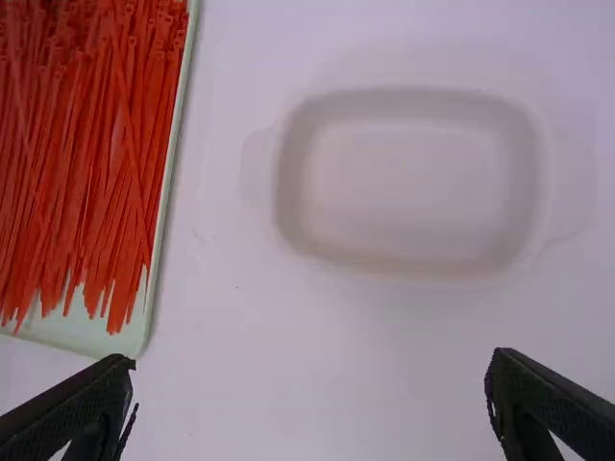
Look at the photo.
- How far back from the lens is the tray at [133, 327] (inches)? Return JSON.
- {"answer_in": 13.8}
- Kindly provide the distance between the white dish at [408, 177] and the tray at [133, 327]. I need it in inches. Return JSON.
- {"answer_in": 11.1}
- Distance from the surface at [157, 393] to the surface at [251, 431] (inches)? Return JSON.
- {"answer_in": 3.8}
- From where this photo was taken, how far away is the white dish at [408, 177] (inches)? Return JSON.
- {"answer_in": 11.7}
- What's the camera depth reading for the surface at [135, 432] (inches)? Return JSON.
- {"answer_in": 13.5}
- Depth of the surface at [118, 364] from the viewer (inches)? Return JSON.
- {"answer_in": 3.5}
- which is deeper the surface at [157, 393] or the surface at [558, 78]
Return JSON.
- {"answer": "surface at [157, 393]"}
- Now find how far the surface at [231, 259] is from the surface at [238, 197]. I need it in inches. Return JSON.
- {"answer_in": 2.2}
